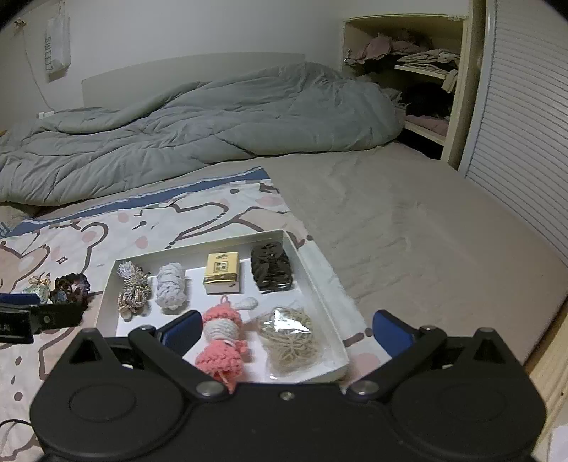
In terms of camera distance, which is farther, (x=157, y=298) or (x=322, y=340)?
(x=157, y=298)

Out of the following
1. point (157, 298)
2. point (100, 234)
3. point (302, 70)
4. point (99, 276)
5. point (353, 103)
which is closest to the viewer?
point (157, 298)

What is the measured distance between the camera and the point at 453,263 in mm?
485

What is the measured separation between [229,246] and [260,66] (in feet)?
3.678

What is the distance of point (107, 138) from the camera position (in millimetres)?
784

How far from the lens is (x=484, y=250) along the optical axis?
1.680 ft

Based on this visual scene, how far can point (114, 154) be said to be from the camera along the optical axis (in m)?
0.714

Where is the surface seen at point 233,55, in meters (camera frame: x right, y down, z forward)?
(-0.277, -0.946, 1.032)

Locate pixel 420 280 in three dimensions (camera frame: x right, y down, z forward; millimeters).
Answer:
(243, 62, 451)

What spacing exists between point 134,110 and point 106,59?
0.387 meters

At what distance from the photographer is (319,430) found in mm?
44

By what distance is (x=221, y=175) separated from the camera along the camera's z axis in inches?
30.31

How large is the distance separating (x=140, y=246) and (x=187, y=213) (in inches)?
5.56

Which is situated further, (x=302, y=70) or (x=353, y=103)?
(x=302, y=70)

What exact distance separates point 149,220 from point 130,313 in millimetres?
281

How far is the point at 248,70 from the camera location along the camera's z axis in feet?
3.597

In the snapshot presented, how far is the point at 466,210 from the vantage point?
0.641 meters

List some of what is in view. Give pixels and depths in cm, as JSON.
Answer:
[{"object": "pink knitted doll", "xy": [222, 341], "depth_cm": 29.2}, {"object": "bear-print blanket", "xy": [160, 220], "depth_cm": 56.6}, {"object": "yellow box", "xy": [222, 272], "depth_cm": 40.9}, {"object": "white tray", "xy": [303, 279], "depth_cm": 39.8}, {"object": "grey duvet", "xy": [213, 124], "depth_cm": 81.0}, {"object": "beige mattress", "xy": [408, 242], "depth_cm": 53.9}]
